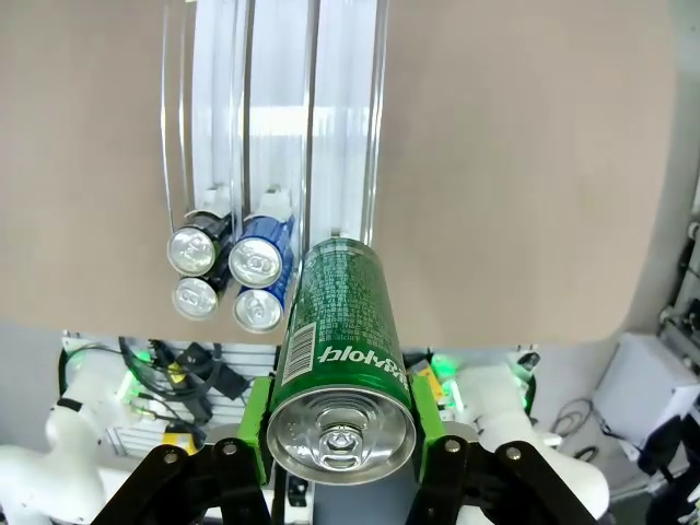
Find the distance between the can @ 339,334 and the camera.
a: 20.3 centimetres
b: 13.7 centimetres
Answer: b
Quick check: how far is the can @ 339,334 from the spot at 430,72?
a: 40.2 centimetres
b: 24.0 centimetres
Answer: a
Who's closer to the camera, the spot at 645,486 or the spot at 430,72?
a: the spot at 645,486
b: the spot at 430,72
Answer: b
